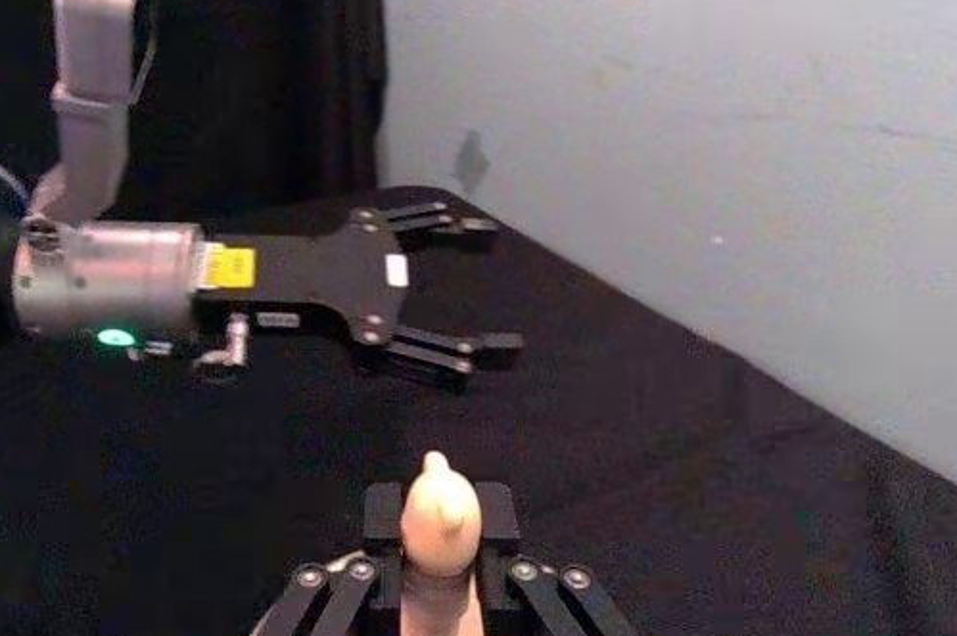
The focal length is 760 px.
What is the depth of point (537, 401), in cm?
49.3
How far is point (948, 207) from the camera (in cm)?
39.6
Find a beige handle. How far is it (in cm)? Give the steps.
Location: (436, 527)
Opposite edges: (429, 573), (454, 473)
Size in the image = √((454 − 429)² + (573 − 473)²) = 103 px
True size ≈ 1.9 cm
Depth = focal length × true size / size in the image = 760 × 1.9 / 103 = 14.0 cm
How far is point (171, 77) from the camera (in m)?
0.896
